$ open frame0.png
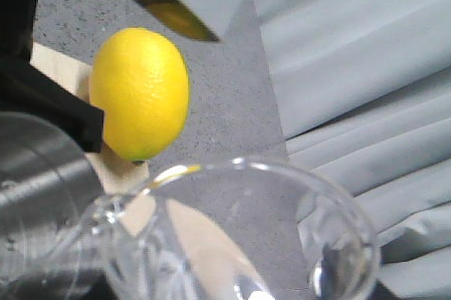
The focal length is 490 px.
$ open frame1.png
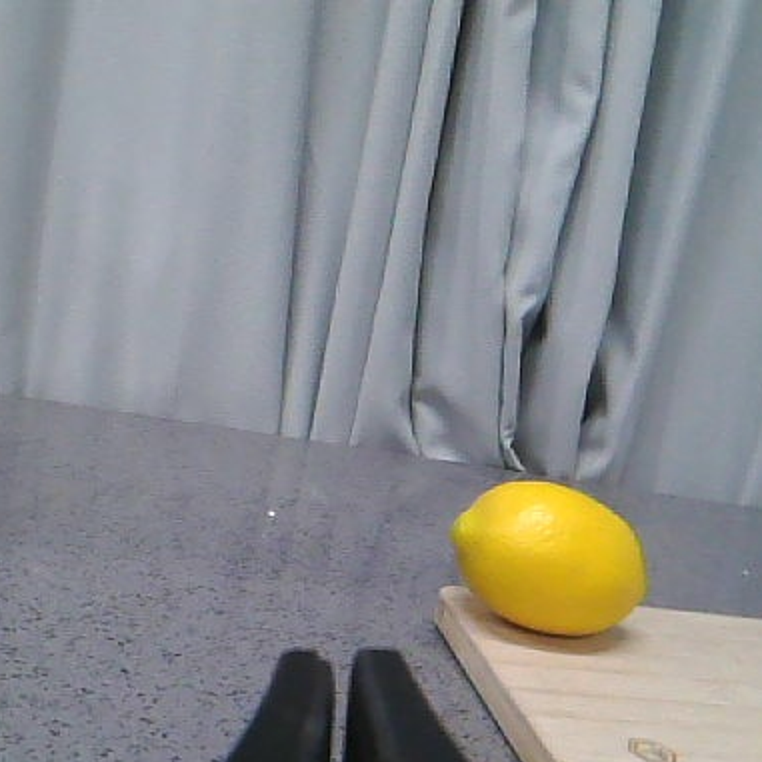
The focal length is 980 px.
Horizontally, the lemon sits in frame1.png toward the right.
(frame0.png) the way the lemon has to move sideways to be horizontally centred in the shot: right.
